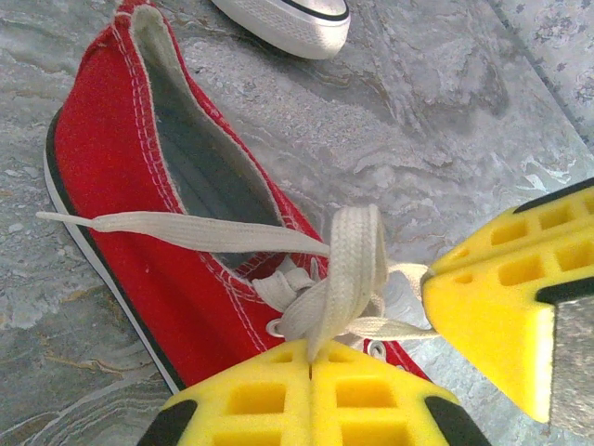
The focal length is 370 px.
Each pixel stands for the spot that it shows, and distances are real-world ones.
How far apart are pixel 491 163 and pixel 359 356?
0.331m

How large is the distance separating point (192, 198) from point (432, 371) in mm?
171

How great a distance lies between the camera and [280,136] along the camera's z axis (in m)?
0.219

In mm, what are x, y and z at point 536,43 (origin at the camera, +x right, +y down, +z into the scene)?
(384, -294, 587)

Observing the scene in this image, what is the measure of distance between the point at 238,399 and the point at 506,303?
61 millimetres

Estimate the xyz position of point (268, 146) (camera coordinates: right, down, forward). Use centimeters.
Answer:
(-1.9, -4.5, 21.1)

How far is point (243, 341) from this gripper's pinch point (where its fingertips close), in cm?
2.1

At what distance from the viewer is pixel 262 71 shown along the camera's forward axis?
0.762ft

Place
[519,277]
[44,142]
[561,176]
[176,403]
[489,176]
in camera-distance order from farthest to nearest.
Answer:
[561,176], [489,176], [44,142], [519,277], [176,403]

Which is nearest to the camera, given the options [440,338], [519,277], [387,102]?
[519,277]

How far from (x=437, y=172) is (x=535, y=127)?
0.248 metres

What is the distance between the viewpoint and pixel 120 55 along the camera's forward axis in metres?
0.106

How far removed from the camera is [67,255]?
5.43 inches

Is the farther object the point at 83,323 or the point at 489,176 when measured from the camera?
the point at 489,176

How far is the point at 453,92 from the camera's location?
366mm

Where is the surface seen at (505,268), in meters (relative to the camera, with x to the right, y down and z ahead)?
(0.052, 0.011, 0.093)

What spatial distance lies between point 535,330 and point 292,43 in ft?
0.671

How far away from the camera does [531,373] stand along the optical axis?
0.265 feet

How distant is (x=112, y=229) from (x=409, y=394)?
93mm

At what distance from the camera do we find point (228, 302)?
104mm

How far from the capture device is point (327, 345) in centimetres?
8.6

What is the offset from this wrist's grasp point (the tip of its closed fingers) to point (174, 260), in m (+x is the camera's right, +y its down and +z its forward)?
(-0.039, -0.024, 0.014)

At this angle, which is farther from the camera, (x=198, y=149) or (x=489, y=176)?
(x=489, y=176)

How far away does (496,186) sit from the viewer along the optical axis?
0.337 meters

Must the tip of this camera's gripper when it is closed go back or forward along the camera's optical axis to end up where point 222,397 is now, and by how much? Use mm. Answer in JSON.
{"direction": "back", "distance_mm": 27}

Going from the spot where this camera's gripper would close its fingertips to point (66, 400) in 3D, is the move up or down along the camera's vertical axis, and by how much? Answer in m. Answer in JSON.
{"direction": "down", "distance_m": 0.025}

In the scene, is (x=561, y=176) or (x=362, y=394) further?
(x=561, y=176)
